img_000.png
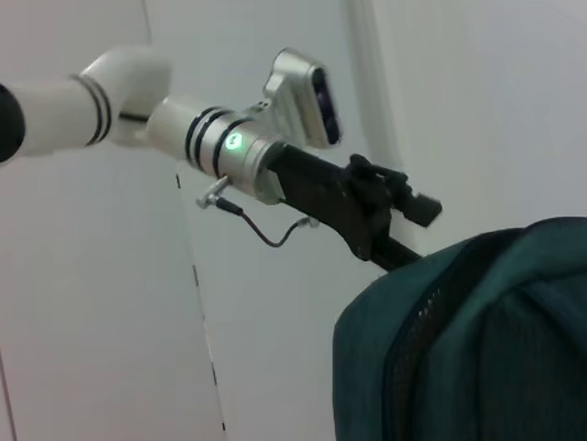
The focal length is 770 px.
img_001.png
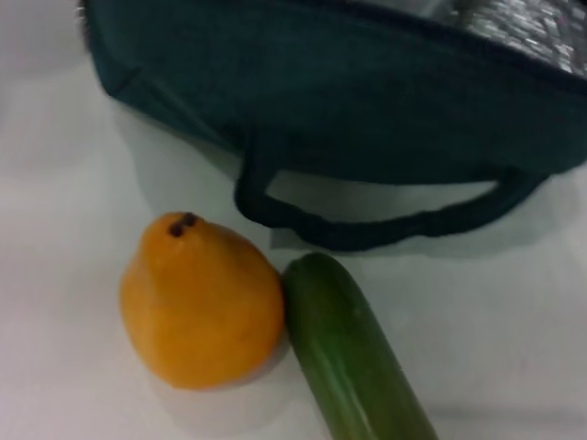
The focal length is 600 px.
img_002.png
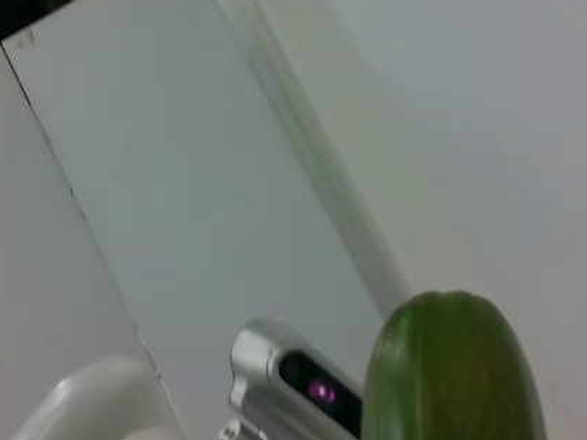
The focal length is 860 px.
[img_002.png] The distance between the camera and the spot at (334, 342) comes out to 1.34 meters.
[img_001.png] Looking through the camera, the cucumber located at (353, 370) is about 0.25 meters away.
